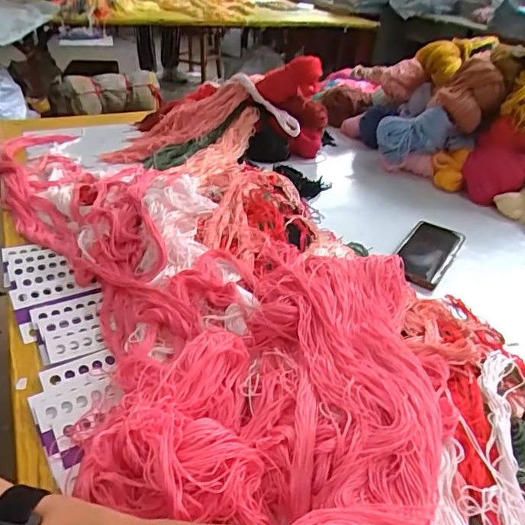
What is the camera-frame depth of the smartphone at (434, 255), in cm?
68.4
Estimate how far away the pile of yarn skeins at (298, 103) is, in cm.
94.2
